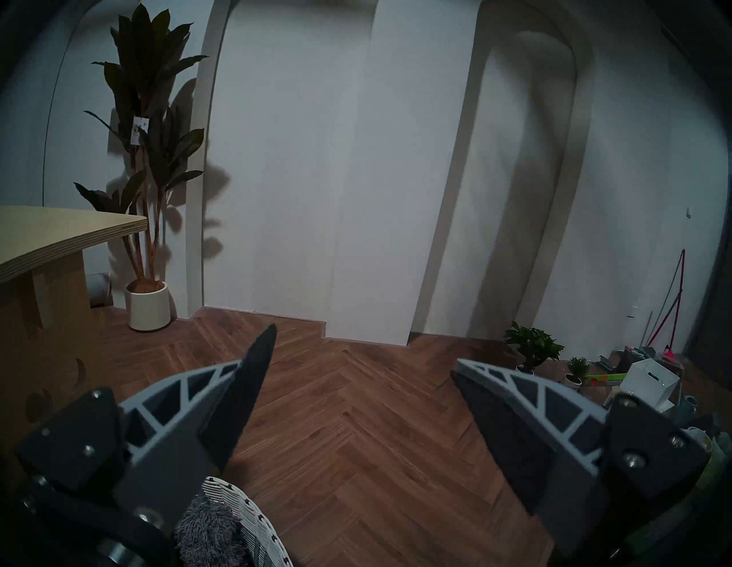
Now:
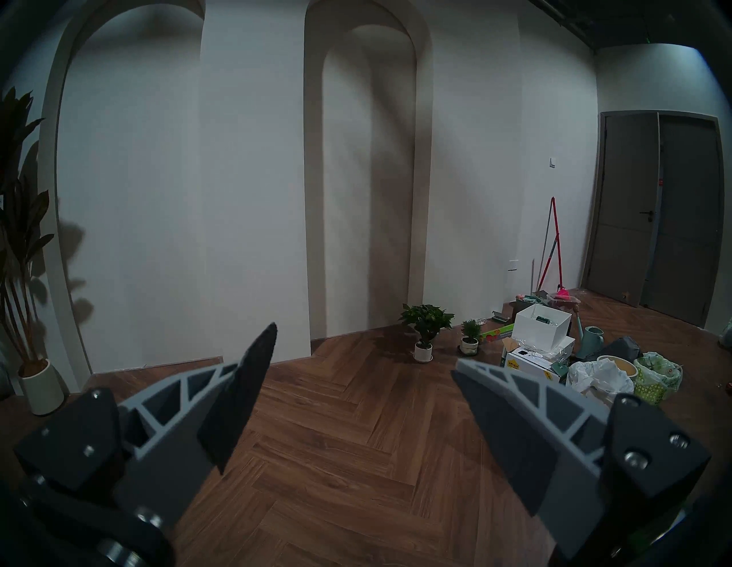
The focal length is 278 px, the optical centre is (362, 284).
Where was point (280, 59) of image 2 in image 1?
[449, 50]
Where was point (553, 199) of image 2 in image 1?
[683, 251]
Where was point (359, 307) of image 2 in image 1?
[463, 312]
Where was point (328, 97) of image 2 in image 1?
[485, 95]
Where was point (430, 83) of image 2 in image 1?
[589, 101]
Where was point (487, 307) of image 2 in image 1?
[596, 350]
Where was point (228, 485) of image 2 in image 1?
[314, 443]
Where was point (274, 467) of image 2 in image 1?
[360, 440]
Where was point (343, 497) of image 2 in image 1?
[421, 492]
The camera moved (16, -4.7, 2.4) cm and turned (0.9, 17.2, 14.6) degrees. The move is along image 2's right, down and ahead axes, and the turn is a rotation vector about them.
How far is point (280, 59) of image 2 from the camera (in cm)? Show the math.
In image 1: (449, 50)
Lens distortion: too large to triangulate
Depth ≈ 119.7 cm
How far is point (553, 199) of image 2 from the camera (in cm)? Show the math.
In image 1: (683, 251)
Lens distortion: too large to triangulate
Depth ≈ 262.9 cm
